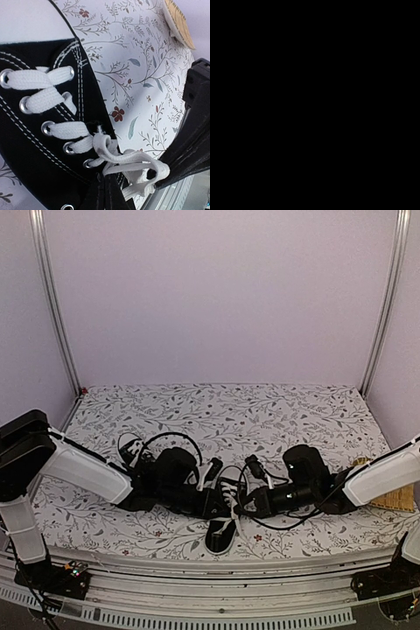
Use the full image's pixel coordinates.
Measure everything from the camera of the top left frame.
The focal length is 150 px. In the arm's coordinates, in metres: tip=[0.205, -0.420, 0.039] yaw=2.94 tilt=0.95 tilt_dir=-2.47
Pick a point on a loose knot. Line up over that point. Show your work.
Loose knot: pixel (107, 146)
Spot straight below the gripper: (77, 169)
Offset right in the image ≈ -0.009 m, ignoring height (the point only appears right of the landing spot because of the viewpoint)
Offset up in the image ≈ 0.024 m
Image right, in the arm's axes = (cos(yaw), sin(yaw)) = (cos(2.94), sin(2.94)) = (-0.980, 0.200)
Image up, in the arm's axes = (-sin(yaw), cos(yaw)) = (-0.200, -0.980)
Move = offset right × image right + offset up × image up = -0.009 × (-0.980, 0.200) + 0.024 × (-0.200, -0.980) = (0.004, -0.025) m
New position = tip + move = (0.205, -0.420) + (0.004, -0.025) = (0.209, -0.445) m
Length of the move = √(0.004² + (-0.025)²) = 0.025 m
Lined up before moving (within 0.02 m)? 0.025 ≥ 0.02, so no
